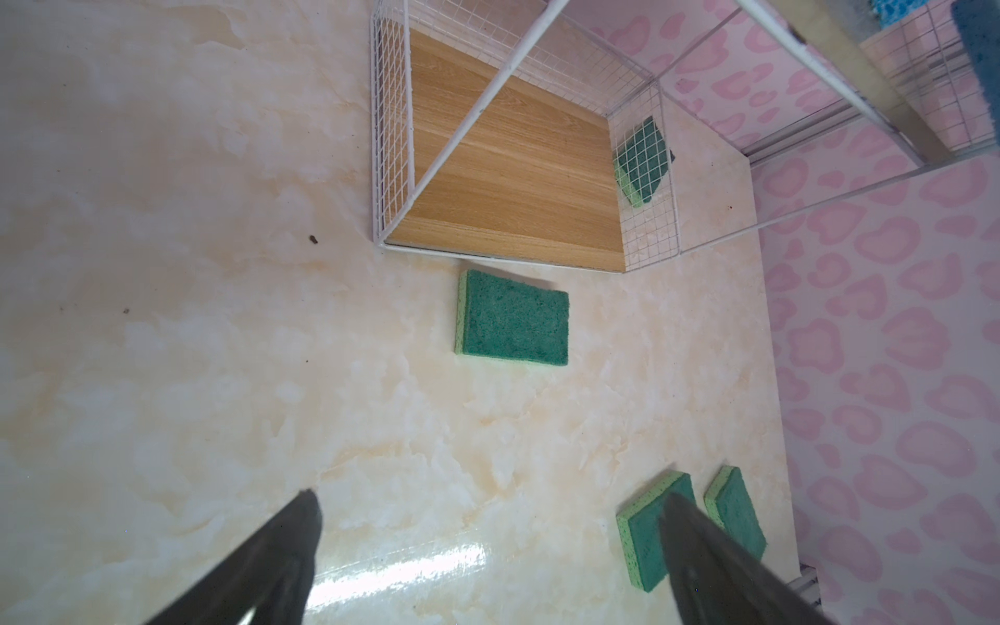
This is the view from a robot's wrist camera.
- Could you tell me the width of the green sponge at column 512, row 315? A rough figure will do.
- 7 cm
